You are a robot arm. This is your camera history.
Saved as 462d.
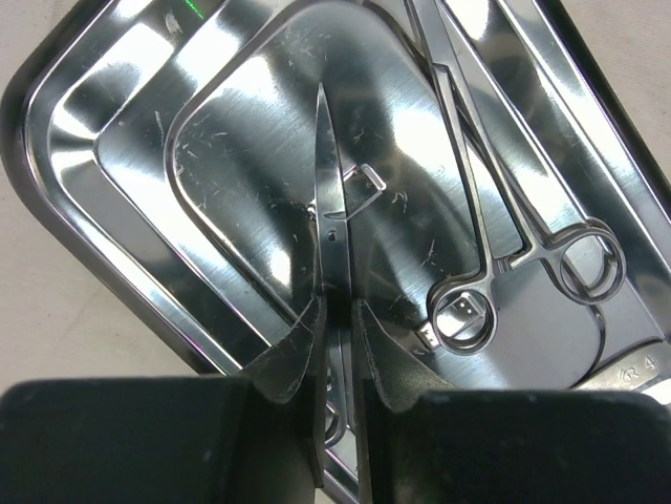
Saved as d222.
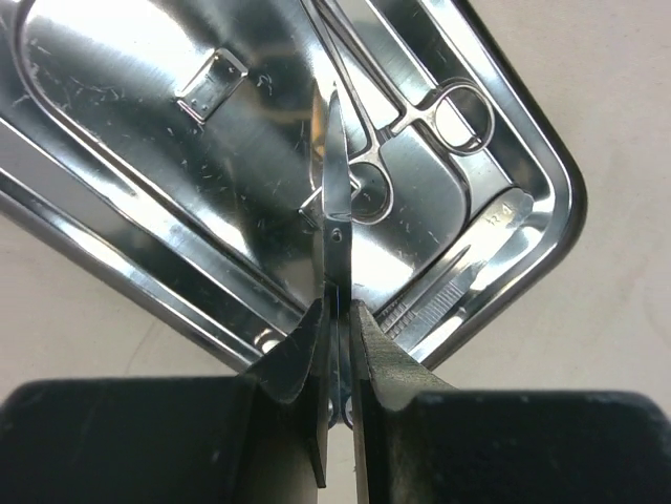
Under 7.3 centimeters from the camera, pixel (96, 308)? No
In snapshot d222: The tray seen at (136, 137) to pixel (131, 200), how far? From the tray seen at (136, 137) to pixel (131, 200) it is 2.4 centimeters.
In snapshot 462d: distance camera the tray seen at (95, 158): The distance from the camera to the tray seen at (95, 158) comes out to 13.5 centimeters.
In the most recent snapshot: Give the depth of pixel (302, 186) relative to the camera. The camera is separated from pixel (302, 186) by 16.2 centimeters.
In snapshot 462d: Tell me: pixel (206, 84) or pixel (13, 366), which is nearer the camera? In the depth comparison of pixel (206, 84) and pixel (13, 366), the closer one is pixel (206, 84).
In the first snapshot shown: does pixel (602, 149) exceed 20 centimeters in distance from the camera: No
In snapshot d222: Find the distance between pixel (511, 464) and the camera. The estimated depth of pixel (511, 464) from the camera is 3.0 centimeters.
